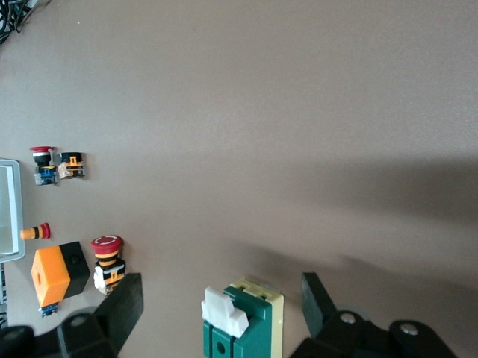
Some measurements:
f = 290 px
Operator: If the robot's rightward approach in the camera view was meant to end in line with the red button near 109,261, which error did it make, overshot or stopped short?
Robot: overshot
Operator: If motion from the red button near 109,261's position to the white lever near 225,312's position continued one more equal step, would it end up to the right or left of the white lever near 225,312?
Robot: right
